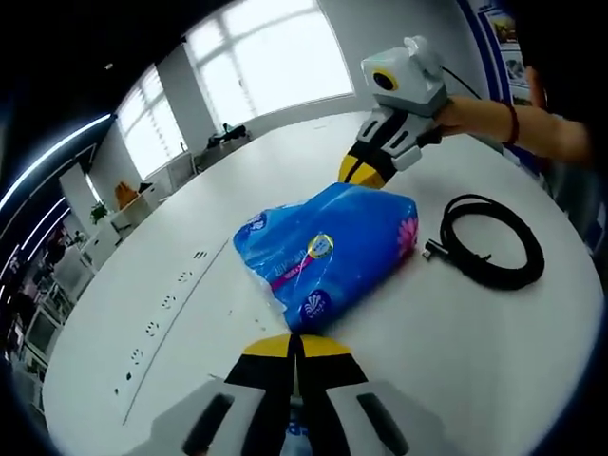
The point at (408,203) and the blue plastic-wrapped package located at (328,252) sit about 7.7 cm from each other.
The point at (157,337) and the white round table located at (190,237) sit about 20.7 cm from each other.
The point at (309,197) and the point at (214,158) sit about 209.6 cm from each other.
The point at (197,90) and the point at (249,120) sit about 95.8 cm from each other.
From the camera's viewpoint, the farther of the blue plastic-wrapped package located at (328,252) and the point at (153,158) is the point at (153,158).
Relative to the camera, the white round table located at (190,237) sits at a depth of 33.7 cm.
